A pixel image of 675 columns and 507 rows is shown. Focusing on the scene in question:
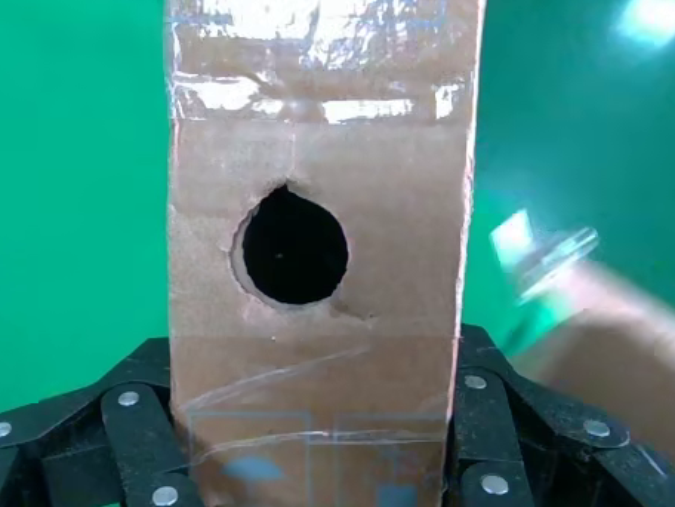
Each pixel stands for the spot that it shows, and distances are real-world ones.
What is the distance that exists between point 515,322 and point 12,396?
17.53 inches

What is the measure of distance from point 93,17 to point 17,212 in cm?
21.3

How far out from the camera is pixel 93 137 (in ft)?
2.00

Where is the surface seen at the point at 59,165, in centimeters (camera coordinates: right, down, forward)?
(-26.6, -8.4, 60.4)

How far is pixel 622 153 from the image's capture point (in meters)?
0.61

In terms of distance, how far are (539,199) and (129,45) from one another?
0.42 metres

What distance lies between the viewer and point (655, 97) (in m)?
0.62

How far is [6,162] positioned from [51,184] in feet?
0.18

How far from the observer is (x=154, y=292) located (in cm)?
56.1

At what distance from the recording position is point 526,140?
616 millimetres

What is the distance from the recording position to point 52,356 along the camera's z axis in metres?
0.55

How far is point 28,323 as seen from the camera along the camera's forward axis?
56.5 centimetres

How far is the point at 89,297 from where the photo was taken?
567mm

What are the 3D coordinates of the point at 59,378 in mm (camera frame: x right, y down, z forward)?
(-245, 110, 547)

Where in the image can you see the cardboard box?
(318,107)
